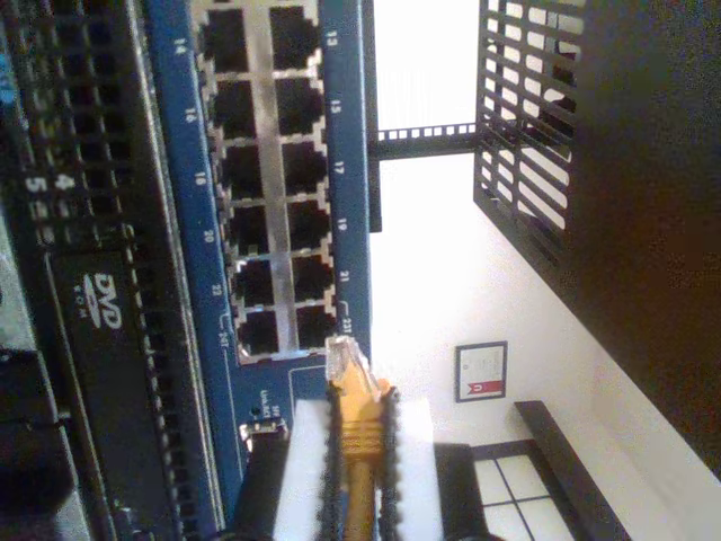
(1) Range to the switch at (179, 203), in centimetres? Answer in a sentence.
Solution: Seen from the camera, the switch at (179, 203) lies at a depth of 15.5cm.
(2) How far are the spot at (426, 97) and the switch at (179, 203) from each other, in centimetres? Answer in a sentence.
Solution: As the crow flies, the spot at (426, 97) to the switch at (179, 203) is 249.9cm.
(3) Is the spot at (426, 97) nearer the camera than the spot at (154, 115) is? Return a boolean.
Solution: false
(4) How much distance separates the camera from the spot at (151, 464), in centimetres? Answer in a sentence.
Solution: The spot at (151, 464) sits 17.1cm from the camera.
(5) Check if the spot at (669, 63) is closer to camera than the spot at (602, 454). Return a boolean.
Solution: true
(6) What's the distance to the spot at (318, 144) from the camera position, in centimetres? Answer in a sentence.
Solution: The camera sees the spot at (318, 144) at a depth of 15.7cm.
(7) From the camera, how far is the spot at (571, 497), in centimetres? Answer in a sentence.
Solution: The range from the camera to the spot at (571, 497) is 265.7cm.
